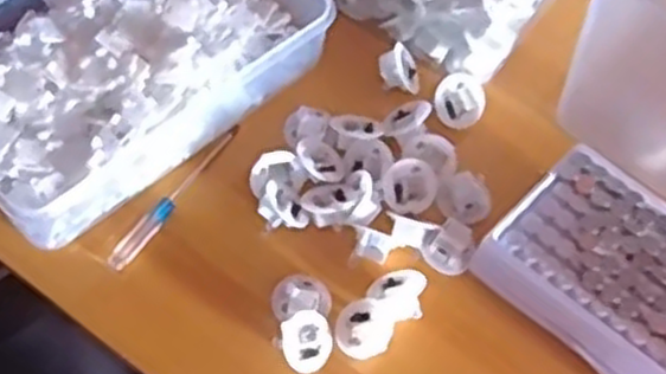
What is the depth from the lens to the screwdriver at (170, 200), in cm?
52.6
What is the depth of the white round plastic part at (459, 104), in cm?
55.0
